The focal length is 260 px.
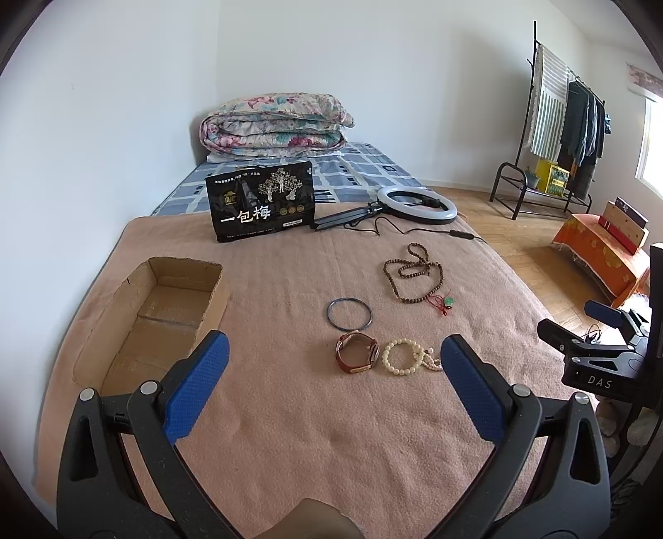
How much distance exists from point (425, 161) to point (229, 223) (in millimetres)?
1735

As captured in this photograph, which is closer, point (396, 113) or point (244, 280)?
point (244, 280)

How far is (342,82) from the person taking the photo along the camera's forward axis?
1.365 m

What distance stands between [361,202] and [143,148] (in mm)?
732

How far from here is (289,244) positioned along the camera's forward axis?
0.538m

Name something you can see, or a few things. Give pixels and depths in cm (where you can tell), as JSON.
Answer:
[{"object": "brown-strap watch", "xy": [357, 358], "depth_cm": 32.6}, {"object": "open cardboard box", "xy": [162, 315], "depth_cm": 33.9}, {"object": "pink blanket", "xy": [290, 415], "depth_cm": 25.5}, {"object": "cream bead bracelet", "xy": [400, 358]}, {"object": "brown bead necklace", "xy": [414, 276]}, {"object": "ring light", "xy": [417, 204]}]

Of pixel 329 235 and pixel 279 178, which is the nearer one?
pixel 279 178

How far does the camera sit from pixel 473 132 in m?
1.662

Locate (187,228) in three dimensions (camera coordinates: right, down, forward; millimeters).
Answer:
(-363, -82, 566)

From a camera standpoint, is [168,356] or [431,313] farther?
[431,313]

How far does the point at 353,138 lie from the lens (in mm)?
1620

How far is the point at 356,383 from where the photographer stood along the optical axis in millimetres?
295

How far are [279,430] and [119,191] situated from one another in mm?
685

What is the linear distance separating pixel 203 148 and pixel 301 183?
966 millimetres

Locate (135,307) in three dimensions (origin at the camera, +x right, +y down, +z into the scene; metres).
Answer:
(-0.330, 0.077, 0.329)

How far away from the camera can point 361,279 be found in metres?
0.458

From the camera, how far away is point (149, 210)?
26.37 inches

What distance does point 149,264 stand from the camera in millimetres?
366
